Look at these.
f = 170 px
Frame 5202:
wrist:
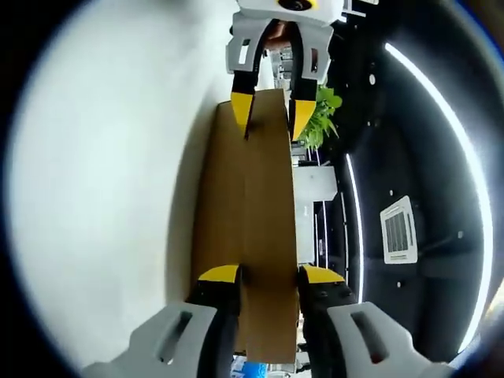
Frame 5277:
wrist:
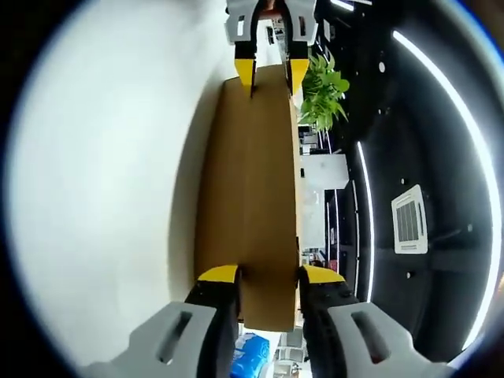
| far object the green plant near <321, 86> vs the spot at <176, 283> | the green plant near <321, 86> |
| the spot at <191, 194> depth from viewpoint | 5.8 inches |
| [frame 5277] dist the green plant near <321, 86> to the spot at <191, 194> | 25.9 inches |
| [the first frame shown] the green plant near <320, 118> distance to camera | 25.3 inches |
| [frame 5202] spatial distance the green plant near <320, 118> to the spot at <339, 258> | 227.2 inches |
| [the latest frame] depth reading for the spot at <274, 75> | 6.8 inches |
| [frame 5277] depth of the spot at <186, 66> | 4.8 inches |
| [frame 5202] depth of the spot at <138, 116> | 3.2 inches |
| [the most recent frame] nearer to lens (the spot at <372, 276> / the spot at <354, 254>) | the spot at <372, 276> |
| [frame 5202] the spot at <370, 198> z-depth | 121.2 inches |
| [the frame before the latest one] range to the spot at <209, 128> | 7.4 inches |
